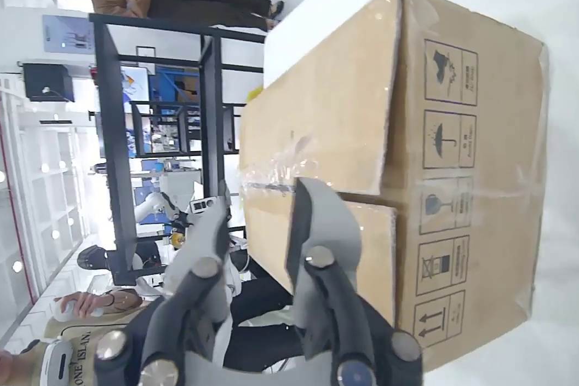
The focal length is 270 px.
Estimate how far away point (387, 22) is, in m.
0.150
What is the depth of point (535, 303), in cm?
21.4
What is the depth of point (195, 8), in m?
1.570
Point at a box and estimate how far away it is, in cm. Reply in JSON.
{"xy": [453, 162], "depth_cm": 16.6}
